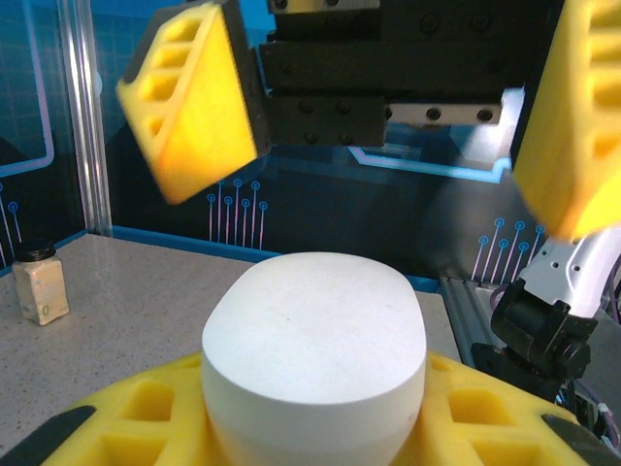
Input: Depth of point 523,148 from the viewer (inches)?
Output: 4.9 inches
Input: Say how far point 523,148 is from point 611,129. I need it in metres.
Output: 0.050 metres
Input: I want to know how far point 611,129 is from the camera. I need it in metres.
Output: 0.075 metres
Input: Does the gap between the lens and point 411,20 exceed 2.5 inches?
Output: yes
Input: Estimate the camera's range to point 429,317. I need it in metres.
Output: 0.601 metres
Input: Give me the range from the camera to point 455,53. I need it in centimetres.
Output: 13.1 centimetres
